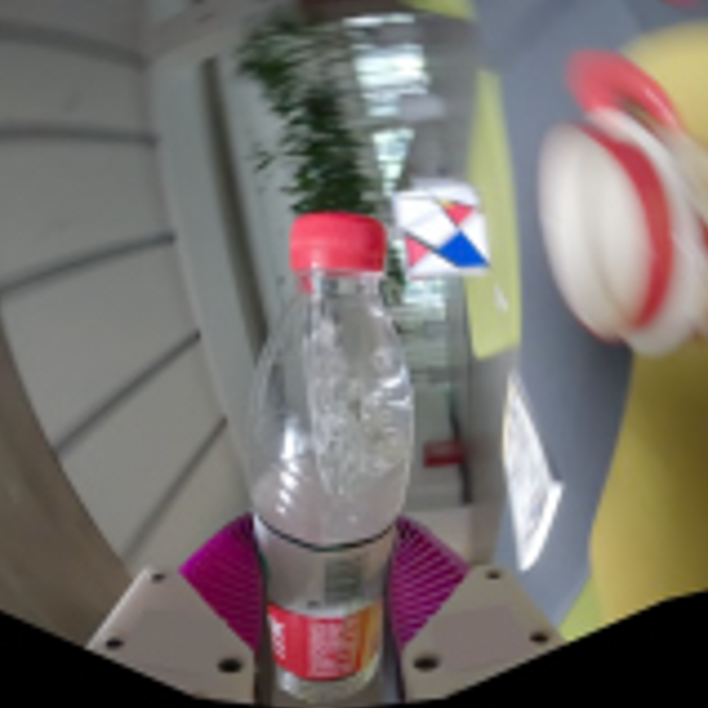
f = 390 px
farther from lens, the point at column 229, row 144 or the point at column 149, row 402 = The point at column 229, row 144.
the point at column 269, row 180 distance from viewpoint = 6.6 meters.
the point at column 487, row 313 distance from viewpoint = 1.0 meters.
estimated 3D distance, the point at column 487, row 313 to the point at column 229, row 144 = 5.7 meters.
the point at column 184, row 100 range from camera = 4.0 meters.
